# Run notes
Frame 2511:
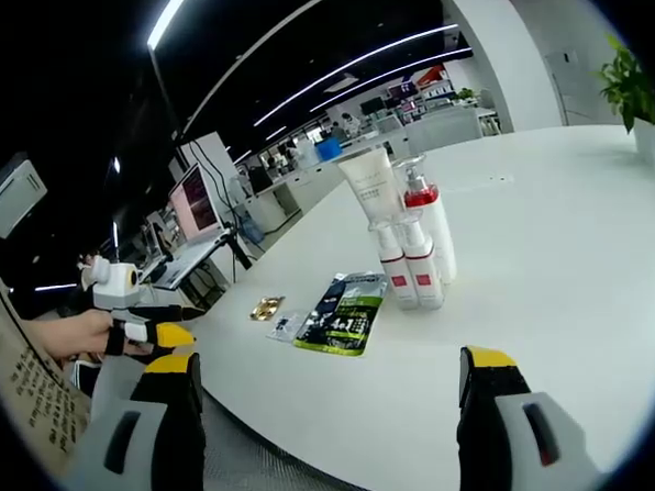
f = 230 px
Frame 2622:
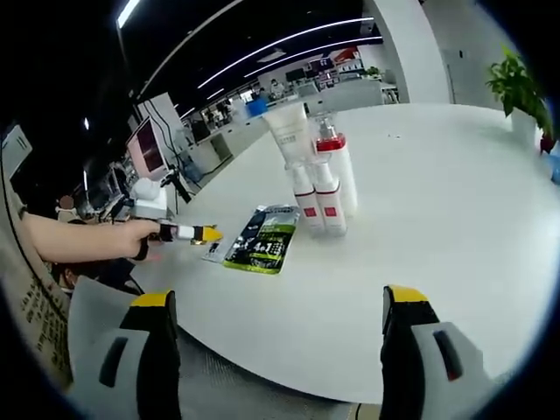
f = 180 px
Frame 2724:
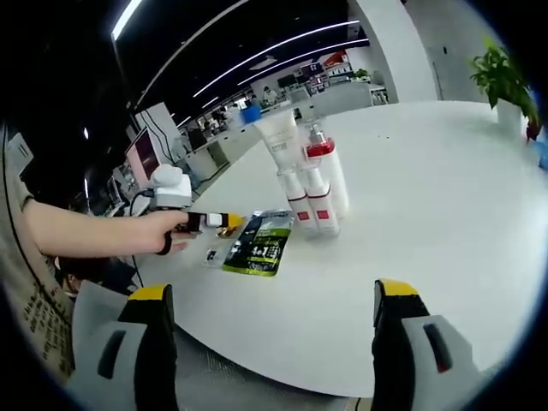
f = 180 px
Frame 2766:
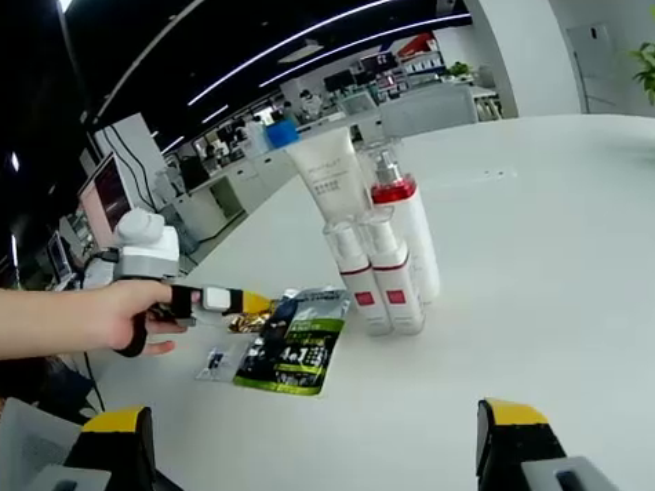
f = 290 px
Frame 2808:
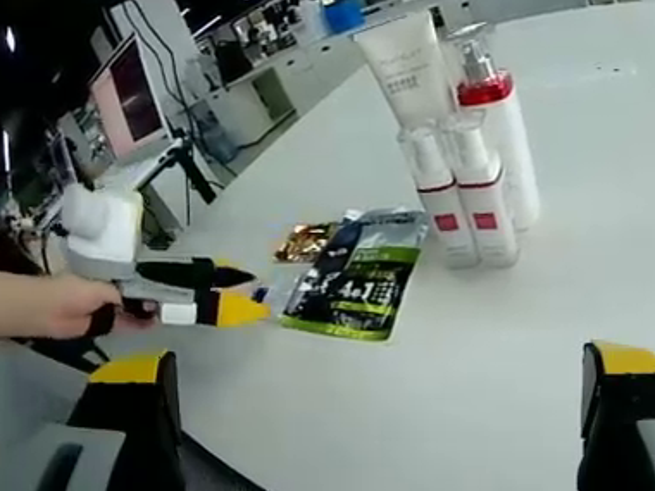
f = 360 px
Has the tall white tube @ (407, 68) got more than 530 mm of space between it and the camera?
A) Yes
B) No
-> B
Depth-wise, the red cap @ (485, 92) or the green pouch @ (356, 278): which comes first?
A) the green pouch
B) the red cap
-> B
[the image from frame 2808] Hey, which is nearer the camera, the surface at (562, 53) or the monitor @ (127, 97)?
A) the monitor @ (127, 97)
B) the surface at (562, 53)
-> B
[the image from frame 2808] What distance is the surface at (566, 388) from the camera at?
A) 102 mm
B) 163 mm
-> B
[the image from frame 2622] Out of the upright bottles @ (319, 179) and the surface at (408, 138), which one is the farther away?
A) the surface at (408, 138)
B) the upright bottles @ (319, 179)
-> A
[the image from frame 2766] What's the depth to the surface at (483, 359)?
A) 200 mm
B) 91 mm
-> A
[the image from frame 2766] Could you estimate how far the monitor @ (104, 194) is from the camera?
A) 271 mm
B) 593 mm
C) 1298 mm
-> B
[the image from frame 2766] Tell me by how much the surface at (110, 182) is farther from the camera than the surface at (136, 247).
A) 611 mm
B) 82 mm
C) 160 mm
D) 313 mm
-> D
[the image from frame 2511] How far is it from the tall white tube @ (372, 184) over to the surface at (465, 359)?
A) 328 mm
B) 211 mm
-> B
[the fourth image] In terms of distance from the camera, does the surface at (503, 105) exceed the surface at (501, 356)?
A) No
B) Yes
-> B
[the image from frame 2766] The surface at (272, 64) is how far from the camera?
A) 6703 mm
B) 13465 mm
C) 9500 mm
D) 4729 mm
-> D
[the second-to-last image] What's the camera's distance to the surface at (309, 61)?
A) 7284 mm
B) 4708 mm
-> B
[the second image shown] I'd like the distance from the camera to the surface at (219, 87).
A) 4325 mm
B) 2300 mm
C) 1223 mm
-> A
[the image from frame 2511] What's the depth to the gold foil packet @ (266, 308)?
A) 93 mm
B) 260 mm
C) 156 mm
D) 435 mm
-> D
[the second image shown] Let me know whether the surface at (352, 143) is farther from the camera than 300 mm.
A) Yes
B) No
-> A
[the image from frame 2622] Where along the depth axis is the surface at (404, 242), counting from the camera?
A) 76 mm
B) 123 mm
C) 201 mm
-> C
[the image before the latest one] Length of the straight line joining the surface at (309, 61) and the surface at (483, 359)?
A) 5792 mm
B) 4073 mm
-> A
